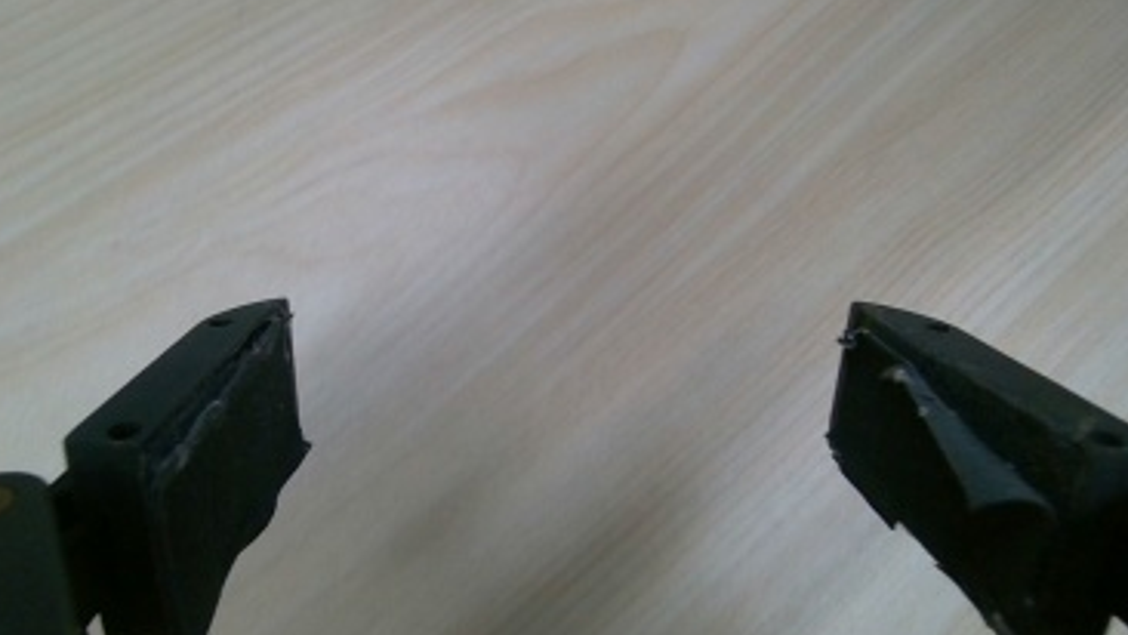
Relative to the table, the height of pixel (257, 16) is 0 mm.
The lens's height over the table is 136 mm.
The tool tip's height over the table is 28 mm.
